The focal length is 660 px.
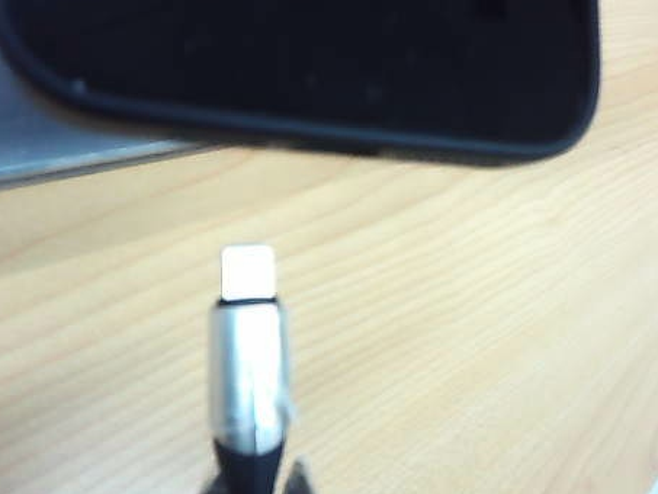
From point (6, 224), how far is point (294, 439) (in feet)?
0.311

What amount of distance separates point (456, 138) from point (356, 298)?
14.2cm

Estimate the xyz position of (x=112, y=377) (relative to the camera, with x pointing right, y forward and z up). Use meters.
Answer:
(-0.051, 0.157, -0.031)

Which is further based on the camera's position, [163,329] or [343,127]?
[163,329]

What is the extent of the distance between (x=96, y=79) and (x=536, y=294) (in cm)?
26.2

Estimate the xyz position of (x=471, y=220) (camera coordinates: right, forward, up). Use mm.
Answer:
(60, 278, 11)

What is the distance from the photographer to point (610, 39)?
450mm

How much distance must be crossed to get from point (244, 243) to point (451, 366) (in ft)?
0.316

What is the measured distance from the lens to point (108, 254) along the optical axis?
0.537ft

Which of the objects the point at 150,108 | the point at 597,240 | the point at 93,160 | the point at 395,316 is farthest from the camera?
the point at 597,240

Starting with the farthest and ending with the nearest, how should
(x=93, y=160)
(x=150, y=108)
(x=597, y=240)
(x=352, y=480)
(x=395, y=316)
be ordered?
(x=597, y=240), (x=395, y=316), (x=352, y=480), (x=93, y=160), (x=150, y=108)

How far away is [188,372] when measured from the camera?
171 mm

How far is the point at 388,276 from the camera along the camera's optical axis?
0.233 m

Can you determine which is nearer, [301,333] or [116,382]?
[116,382]

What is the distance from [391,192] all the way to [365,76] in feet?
0.561

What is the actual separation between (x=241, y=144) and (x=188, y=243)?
0.109 m

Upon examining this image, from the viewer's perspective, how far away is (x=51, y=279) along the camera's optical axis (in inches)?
6.02

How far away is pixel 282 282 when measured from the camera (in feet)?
0.656

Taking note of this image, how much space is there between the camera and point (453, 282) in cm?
25.8

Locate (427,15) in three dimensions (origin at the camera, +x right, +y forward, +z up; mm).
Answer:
(12, 81, 29)

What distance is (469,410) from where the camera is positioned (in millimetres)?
244

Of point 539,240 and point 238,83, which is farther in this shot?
point 539,240

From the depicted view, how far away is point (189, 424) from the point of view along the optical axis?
16.7 cm
